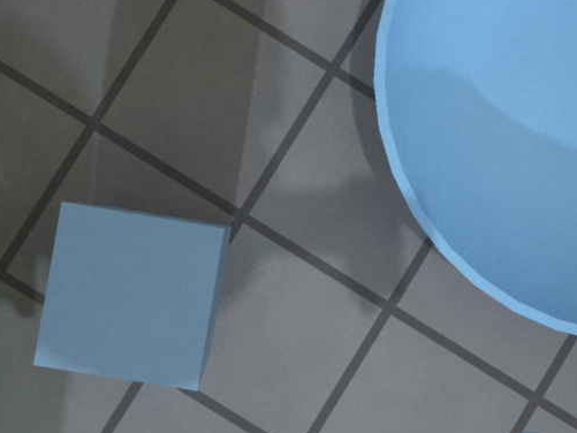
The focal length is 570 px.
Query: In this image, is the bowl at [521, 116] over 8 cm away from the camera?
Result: Yes
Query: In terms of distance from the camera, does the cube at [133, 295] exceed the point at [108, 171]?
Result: No
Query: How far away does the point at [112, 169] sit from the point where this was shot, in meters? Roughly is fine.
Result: 0.18 m
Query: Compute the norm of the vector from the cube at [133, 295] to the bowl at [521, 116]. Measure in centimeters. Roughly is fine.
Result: 13 cm
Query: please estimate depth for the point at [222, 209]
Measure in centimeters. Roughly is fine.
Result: 19 cm
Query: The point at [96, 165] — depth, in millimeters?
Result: 185 mm
